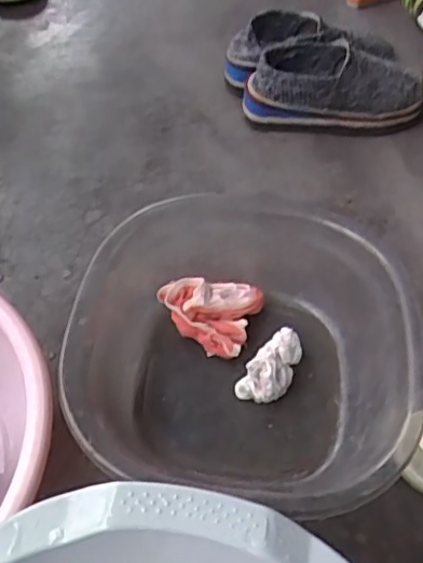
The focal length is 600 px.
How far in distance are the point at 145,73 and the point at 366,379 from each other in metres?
0.61

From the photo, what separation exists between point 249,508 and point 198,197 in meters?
0.34

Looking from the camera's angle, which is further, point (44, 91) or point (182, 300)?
point (44, 91)

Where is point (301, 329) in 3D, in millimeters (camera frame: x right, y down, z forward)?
(93, 50, 627)

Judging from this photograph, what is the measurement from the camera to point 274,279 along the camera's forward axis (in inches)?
26.56

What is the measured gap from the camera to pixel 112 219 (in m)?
0.72

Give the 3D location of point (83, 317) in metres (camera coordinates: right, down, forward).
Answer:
(-0.134, 0.038, 0.628)

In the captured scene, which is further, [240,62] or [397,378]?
[240,62]

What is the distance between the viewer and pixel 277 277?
67.6cm

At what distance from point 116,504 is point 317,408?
11.24 inches

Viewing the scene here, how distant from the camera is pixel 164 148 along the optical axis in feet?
2.64

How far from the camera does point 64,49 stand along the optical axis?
3.006ft

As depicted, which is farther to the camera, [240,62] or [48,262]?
[240,62]

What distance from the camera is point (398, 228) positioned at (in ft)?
2.38

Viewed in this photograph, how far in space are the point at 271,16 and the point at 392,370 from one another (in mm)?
581

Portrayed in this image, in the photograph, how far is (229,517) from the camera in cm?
34.5

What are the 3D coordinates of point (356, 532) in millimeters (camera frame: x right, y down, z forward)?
(122, 212, 517)

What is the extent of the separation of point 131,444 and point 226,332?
14.5 cm

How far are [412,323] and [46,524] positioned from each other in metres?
0.33

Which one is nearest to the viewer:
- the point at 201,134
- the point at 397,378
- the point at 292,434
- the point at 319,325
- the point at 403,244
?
the point at 397,378

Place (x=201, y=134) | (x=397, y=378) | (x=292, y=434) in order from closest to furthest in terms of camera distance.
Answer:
(x=397, y=378) < (x=292, y=434) < (x=201, y=134)

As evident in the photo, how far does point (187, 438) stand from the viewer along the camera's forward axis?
552 millimetres

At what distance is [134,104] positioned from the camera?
843 mm
